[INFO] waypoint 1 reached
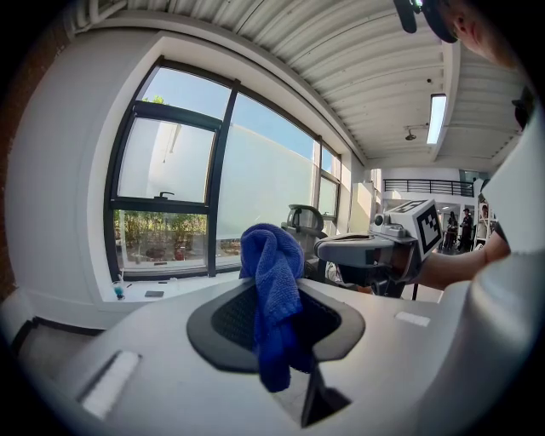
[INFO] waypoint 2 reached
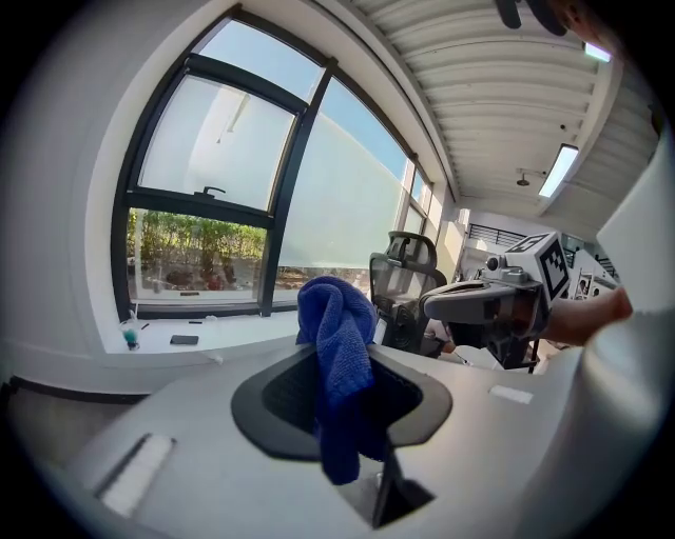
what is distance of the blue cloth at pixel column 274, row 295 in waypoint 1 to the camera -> About 3.0 in.
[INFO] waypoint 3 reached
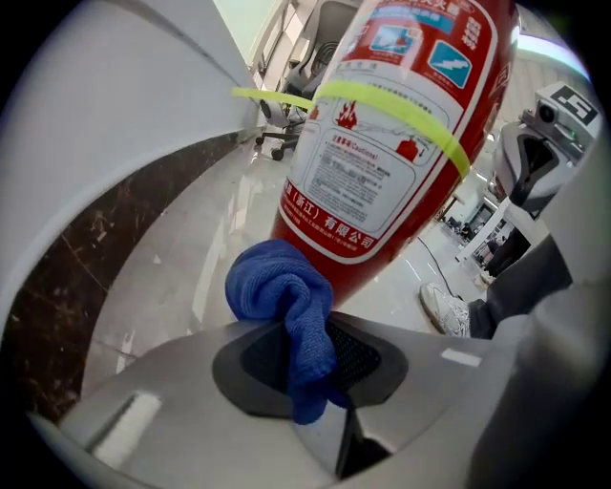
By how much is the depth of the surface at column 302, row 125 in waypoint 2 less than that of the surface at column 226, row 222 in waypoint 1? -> 17.9 in.
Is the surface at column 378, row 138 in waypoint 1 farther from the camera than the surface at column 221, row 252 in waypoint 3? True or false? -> True.
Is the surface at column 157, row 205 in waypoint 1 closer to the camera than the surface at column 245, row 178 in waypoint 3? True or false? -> False.
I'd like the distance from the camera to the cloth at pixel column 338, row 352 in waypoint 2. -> About 3.1 in.
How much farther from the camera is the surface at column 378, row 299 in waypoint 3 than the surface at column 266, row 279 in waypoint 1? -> 5.9 in.
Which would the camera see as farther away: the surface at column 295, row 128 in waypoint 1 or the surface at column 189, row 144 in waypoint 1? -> The surface at column 295, row 128 in waypoint 1.
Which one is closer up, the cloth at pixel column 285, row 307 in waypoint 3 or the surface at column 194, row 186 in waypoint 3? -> The cloth at pixel column 285, row 307 in waypoint 3.
